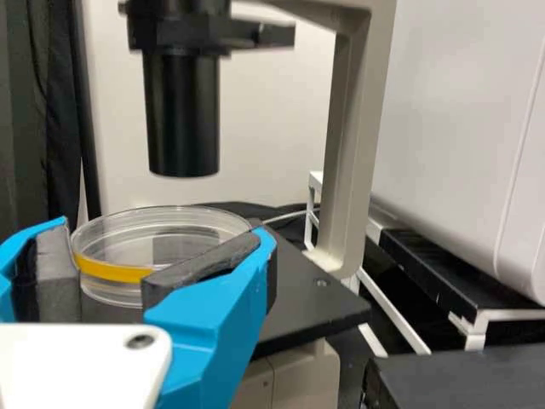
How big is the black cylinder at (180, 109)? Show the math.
Actual span: about 6.7 cm
Endpoints: (180, 55), (180, 176)
Span in pixels = 176 - 55 = 121 px
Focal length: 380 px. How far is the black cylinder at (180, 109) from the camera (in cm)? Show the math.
Depth = focal length * actual span / span in pixels = 380 * 6.7 / 121 = 21.0 cm
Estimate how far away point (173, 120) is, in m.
0.218
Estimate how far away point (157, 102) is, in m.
0.217
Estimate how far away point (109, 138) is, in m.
0.927
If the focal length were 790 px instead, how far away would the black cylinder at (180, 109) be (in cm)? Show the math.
Depth = focal length * actual span / span in pixels = 790 * 6.7 / 121 = 43.7 cm
